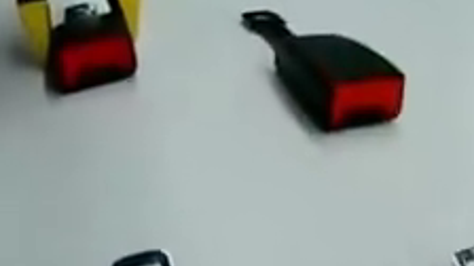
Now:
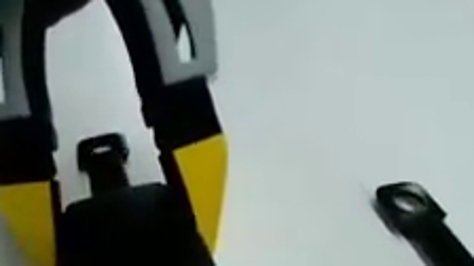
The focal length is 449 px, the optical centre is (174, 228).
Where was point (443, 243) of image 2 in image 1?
[279, 35]
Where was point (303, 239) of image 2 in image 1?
[191, 37]
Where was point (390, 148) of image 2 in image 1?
[264, 2]
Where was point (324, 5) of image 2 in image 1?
out of view
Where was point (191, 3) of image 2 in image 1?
out of view
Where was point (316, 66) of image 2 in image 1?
out of view
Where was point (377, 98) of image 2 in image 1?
out of view
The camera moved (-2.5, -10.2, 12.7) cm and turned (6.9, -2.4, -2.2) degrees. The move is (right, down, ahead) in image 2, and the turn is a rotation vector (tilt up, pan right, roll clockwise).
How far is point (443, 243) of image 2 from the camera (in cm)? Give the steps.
Match in image 1: (279, 35)
Lens distortion: too large to triangulate
Depth by eye ≈ 16.5 cm
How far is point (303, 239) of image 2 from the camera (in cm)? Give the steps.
Match in image 1: (191, 37)
Lens distortion: too large to triangulate
Depth by eye ≈ 18.2 cm
